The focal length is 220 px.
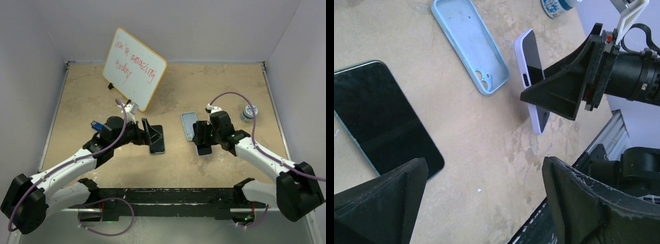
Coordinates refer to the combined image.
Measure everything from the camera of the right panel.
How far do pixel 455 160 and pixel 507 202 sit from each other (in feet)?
0.371

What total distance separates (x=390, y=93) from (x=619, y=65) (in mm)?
263

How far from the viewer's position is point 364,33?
0.804 feet

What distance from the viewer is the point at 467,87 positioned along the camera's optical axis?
32.8cm

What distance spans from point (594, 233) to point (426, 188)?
22.3cm

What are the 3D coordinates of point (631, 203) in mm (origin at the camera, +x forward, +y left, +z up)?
(72, -44, -27)

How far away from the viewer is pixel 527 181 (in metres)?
0.380

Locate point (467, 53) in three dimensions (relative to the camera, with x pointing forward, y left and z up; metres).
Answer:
(0.332, 0.044, 0.102)

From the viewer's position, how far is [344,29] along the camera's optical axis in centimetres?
23.3

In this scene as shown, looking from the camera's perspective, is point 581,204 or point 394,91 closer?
point 581,204

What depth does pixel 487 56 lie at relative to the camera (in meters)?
0.360

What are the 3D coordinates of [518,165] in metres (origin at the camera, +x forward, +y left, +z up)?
(0.370, -0.035, -0.073)

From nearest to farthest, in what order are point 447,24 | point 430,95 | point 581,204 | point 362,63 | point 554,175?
1. point 581,204
2. point 554,175
3. point 362,63
4. point 430,95
5. point 447,24

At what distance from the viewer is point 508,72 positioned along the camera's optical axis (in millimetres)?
382

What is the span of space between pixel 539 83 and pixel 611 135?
17.61 inches

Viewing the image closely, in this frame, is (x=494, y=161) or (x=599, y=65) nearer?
(x=599, y=65)

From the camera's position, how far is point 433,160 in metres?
0.265

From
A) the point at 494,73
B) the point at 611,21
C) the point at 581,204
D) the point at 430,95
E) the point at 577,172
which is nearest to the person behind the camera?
the point at 581,204

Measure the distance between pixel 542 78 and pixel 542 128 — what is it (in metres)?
0.080

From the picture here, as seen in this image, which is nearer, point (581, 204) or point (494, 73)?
point (581, 204)

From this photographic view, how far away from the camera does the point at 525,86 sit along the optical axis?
0.307 meters

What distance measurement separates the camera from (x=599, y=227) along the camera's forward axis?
0.244 ft

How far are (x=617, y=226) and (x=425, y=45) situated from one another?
0.965 ft
